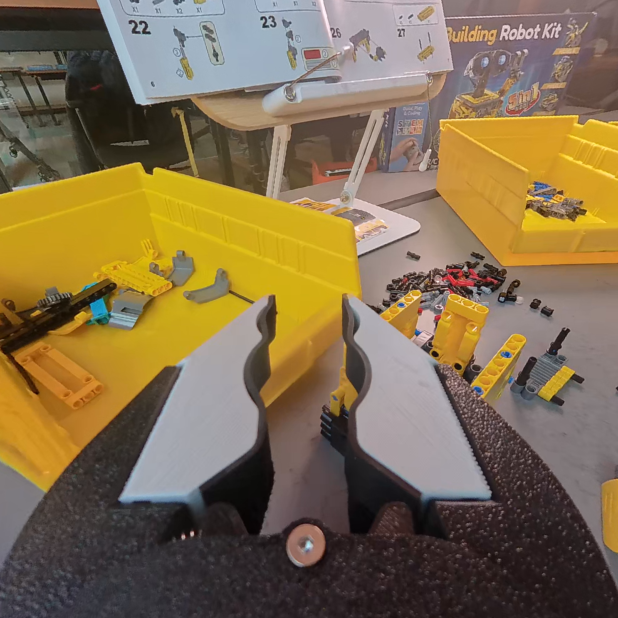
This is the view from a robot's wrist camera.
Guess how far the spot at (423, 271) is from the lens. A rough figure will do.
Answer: Close to 15 inches.
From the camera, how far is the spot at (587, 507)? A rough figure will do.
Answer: That's 7 inches.
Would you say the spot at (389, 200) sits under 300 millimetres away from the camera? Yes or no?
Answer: no
